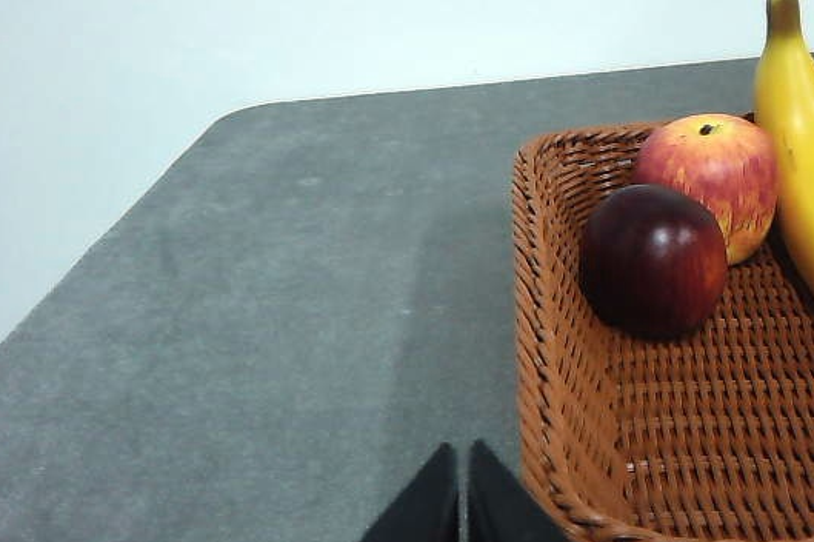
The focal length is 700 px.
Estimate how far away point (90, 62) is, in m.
0.680
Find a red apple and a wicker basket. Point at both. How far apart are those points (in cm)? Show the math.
Red apple: pixel (717, 159), depth ≈ 32.2 cm
Wicker basket: pixel (748, 471), depth ≈ 24.8 cm
Gap in the image plane ≈ 12.6 cm
Depth gap = 32.2 - 24.8 = 7.4 cm
Distance = sqrt(gap in the image plane^2 + depth gap^2) = sqrt(12.6^2 + 7.4^2) = 14.6 cm
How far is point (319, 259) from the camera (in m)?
0.428
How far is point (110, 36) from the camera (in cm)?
66.9
